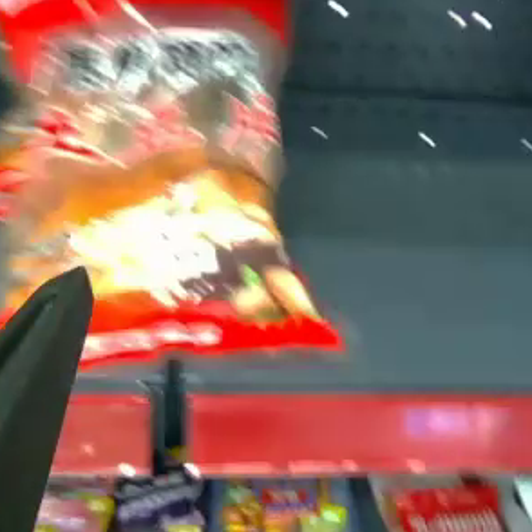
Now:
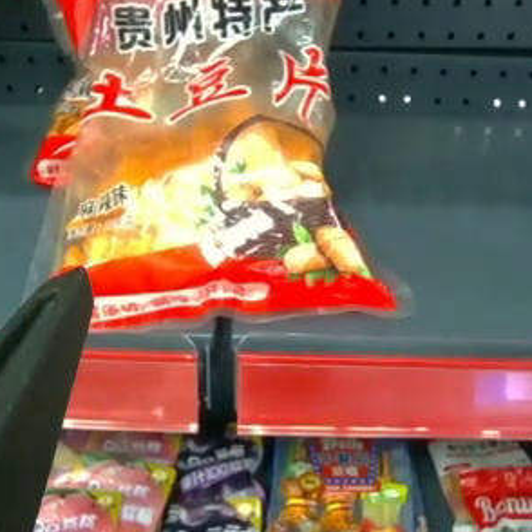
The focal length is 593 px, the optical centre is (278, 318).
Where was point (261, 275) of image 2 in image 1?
[213, 318]
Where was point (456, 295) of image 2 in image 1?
[397, 333]
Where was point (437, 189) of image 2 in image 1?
[375, 226]
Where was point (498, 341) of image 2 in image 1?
[437, 377]
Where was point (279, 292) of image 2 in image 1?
[230, 334]
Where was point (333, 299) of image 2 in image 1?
[283, 342]
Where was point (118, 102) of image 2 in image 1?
[64, 139]
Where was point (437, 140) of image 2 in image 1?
[373, 178]
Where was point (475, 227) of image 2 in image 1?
[411, 264]
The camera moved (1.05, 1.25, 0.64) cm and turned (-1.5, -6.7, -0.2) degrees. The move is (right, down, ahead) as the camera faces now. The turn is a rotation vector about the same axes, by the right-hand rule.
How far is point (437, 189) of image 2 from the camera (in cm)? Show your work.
In image 1: (375, 226)
Lens distortion: small
With the camera's turn undone = (375, 226) rotated by (1.5, 6.7, 0.2) degrees = (449, 208)
Disparity in y = 208 - 189 = 19 px
Pixels from centre = 208 - 318 = -110 px
Depth = (focal length * move down - pixels from centre * move ahead) / disparity = (593 * 1.25 - (-110) * 0.64) / 19 = (741.25 - (-70.4)) / 19 = 811.65 / 19 = 42.7 cm
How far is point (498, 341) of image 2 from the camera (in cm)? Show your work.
In image 1: (437, 377)
Lens distortion: small
With the camera's turn undone = (437, 377) rotated by (1.5, 6.7, 0.2) degrees = (513, 364)
Disparity in y = 364 - 341 = 23 px
Pixels from centre = 364 - 318 = 46 px
Depth = (focal length * move down - pixels from centre * move ahead) / disparity = (593 * 1.25 - 46 * 0.64) / 23 = (741.25 - 29.44) / 23 = 711.81 / 23 = 30.9 cm
